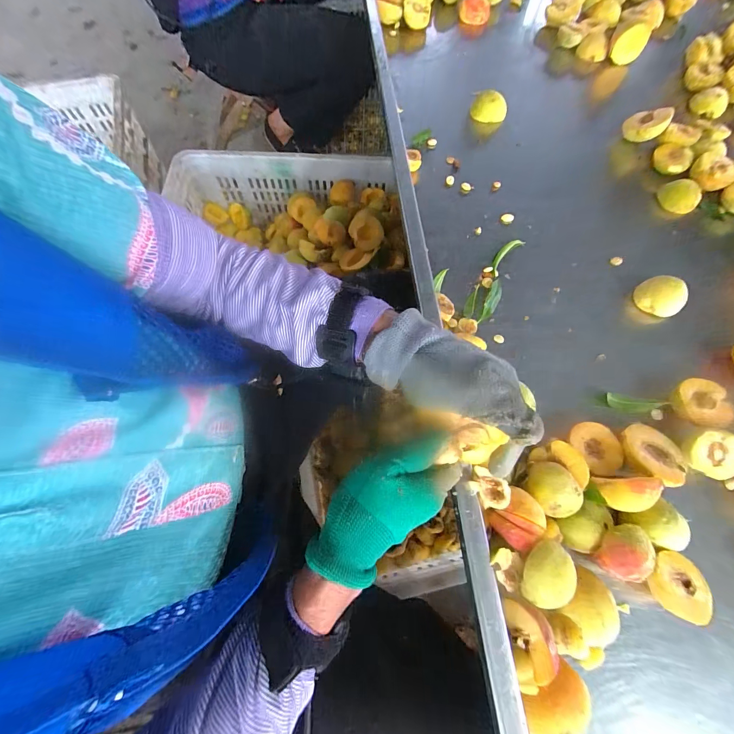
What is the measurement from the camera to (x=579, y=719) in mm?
268

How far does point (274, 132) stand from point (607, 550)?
1313mm

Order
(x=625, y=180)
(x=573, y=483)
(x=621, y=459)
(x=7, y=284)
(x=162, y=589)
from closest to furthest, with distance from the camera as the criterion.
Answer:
(x=7, y=284)
(x=162, y=589)
(x=573, y=483)
(x=621, y=459)
(x=625, y=180)

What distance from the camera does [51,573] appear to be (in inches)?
5.93

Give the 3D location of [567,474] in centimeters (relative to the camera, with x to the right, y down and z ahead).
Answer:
(19.9, 10.7, 32.5)

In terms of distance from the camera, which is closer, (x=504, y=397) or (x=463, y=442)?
(x=504, y=397)

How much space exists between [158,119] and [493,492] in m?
1.70

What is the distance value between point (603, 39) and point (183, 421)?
1.03 meters

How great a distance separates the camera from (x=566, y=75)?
0.67 m

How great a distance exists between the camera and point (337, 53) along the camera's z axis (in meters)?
0.87

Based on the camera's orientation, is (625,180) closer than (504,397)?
No

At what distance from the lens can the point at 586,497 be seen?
33.6 cm

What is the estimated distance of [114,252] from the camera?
19.5 centimetres

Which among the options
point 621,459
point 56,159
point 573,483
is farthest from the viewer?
point 621,459

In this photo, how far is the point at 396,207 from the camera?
31.59 inches

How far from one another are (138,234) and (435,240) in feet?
1.28

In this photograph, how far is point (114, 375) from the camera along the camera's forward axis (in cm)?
17.2

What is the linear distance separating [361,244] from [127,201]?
450 millimetres

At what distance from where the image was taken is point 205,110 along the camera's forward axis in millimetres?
1227

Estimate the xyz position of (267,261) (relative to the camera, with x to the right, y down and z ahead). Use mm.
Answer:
(-84, -89, 277)

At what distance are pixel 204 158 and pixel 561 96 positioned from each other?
75.4 cm

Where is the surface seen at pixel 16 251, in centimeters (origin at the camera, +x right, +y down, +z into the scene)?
(-15.0, -5.0, 14.0)

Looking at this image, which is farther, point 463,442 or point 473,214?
point 473,214
